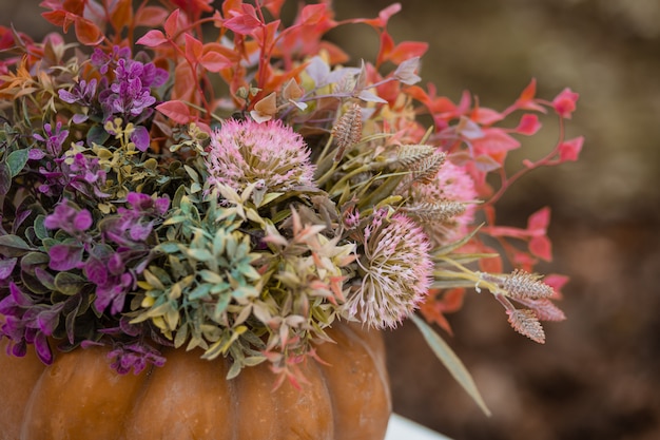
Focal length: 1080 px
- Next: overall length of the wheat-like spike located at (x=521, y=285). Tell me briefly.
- It's 1.3 inches long.
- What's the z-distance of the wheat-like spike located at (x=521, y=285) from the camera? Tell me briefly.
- I'd say 18.5 inches.
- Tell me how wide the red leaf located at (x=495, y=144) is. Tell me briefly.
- It's about 0.6 inches across.
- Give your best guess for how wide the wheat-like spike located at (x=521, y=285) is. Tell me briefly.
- I'd say 0.5 inches.
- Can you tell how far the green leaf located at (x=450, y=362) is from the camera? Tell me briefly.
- Estimated at 21.5 inches.
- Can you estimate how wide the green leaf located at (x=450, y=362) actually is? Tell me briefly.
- Somewhere near 0.3 inches.
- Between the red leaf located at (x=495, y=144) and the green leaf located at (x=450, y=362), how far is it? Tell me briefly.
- My estimate is 4.4 inches.
